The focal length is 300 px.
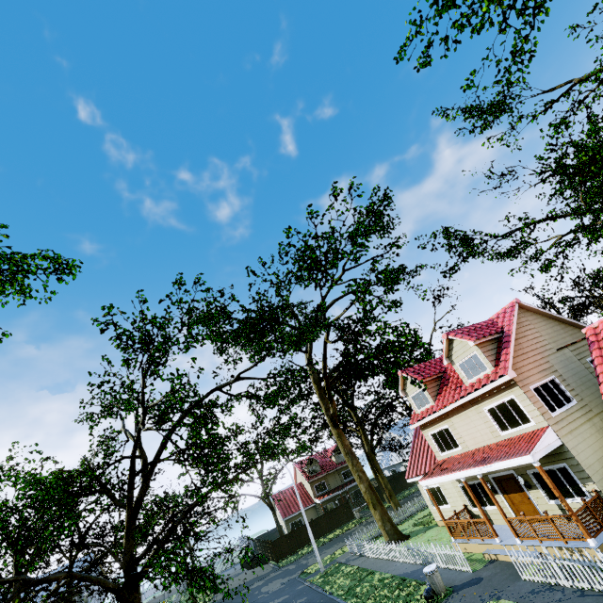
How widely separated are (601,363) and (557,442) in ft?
12.4

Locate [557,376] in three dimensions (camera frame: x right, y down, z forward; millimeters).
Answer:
(12342, 3614, 14547)

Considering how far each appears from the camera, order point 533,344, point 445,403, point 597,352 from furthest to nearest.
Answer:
point 445,403
point 533,344
point 597,352

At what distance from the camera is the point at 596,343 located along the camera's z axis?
13242 mm

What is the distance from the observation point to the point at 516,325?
52.6ft

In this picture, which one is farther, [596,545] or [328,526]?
[328,526]

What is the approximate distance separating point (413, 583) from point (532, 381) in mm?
11600

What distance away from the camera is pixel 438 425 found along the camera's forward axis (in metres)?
18.4

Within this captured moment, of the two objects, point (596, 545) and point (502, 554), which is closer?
point (596, 545)

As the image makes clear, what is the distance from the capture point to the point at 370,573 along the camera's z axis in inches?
749

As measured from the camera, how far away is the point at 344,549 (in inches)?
1086

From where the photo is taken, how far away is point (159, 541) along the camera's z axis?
10266mm

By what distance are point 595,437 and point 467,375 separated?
5.24 metres

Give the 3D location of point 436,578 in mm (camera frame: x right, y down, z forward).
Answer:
(5805, 11873, 12945)

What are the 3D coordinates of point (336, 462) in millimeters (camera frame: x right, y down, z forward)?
(5753, 26158, 49094)

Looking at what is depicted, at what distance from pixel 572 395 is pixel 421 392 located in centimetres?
733

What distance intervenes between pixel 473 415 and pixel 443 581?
7610mm

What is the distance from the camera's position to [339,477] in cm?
4788

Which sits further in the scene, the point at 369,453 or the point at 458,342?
the point at 369,453

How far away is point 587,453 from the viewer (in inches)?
486

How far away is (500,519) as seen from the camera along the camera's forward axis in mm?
15633

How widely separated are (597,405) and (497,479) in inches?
231

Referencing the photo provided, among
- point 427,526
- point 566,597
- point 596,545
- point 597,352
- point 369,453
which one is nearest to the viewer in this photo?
point 566,597
